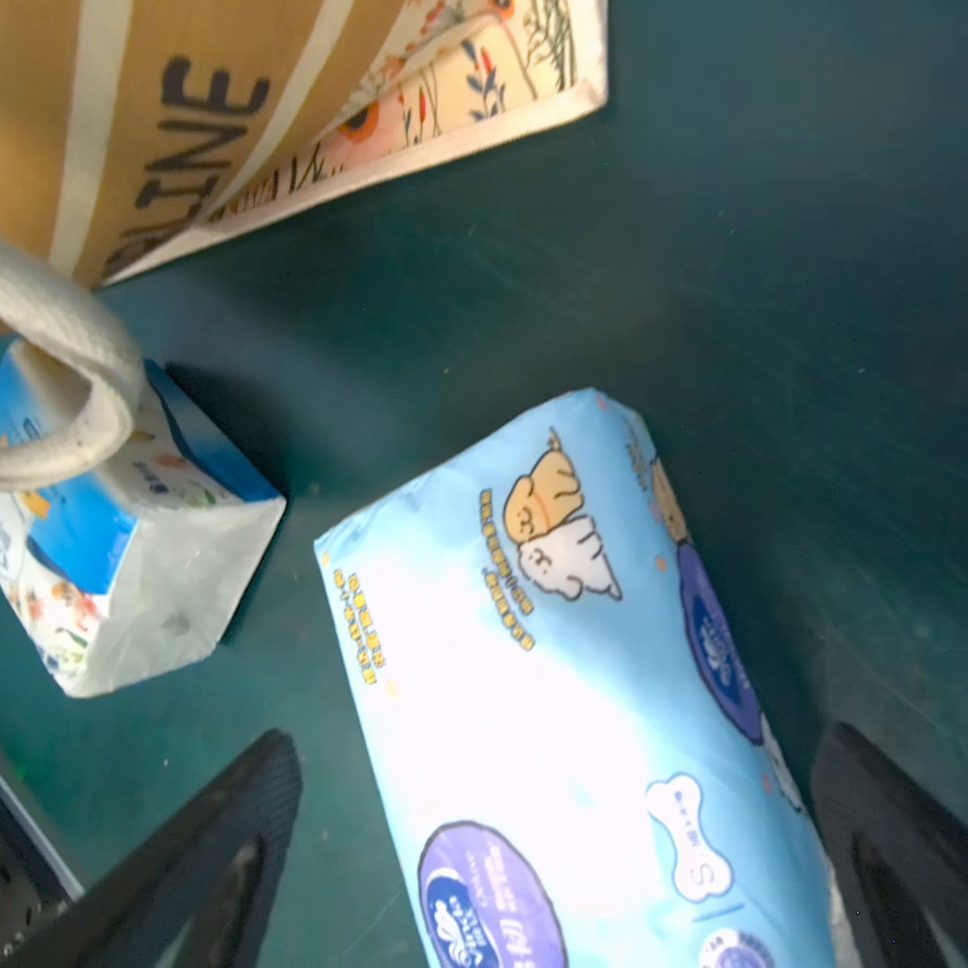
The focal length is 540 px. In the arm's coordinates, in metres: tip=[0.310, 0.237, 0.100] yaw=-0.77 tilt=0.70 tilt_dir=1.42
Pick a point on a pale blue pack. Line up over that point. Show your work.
Pale blue pack: at (565, 669)
Going straight down, the gripper lands at: (601, 720)
Gap right in the image ≈ -0.009 m
Gap up in the image ≈ 0.009 m
Image right, in the arm's axes = (cos(yaw), sin(yaw)) = (cos(-0.77), sin(-0.77)) = (0.718, -0.696)
Image up, in the arm's axes = (-sin(yaw), cos(yaw)) = (0.696, 0.718)
Move = gap right × image right + gap up × image up = -0.009 × (0.718, -0.696) + 0.009 × (0.696, 0.718) = (0.000, 0.013) m
Goal = tip + move = (0.310, 0.237) + (0.000, 0.013) = (0.310, 0.250) m
Length of the move = √(0.000² + 0.013²) = 0.013 m
Lined up before moving (within 0.02 m)? 0.013 < 0.02, so yes
